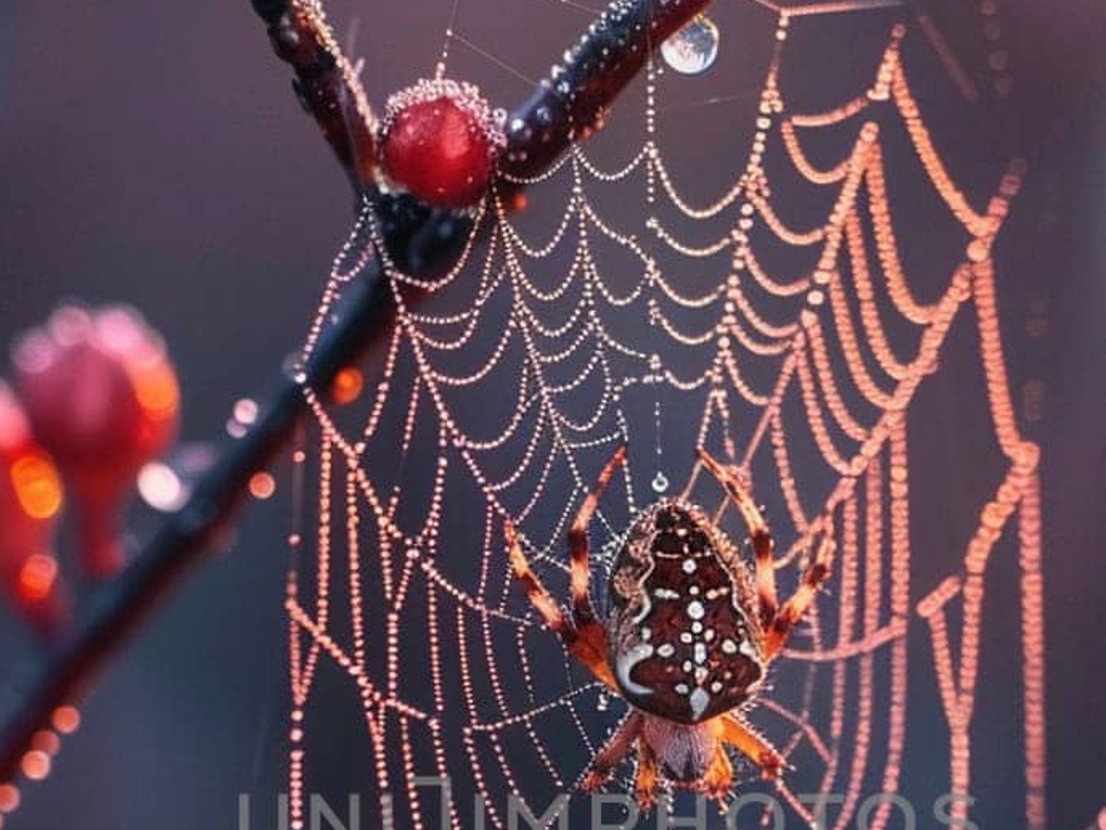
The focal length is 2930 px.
(1) is the spot at (79, 361) behind the spot at (1063, 695) depth-wise
(A) No
(B) Yes
Solution: A
(2) What distance is the red berry located at (98, 409) from the camera at?
(A) 19.9 cm
(B) 9.9 cm
Solution: A
(3) I'd like the distance from the camera to the spot at (1071, 642).
(A) 30.3 cm
(B) 14.5 cm
Solution: A
(4) What depth would a depth sensor at the camera report for the spot at (106, 377)?
(A) 41.5 cm
(B) 19.9 cm
Solution: B
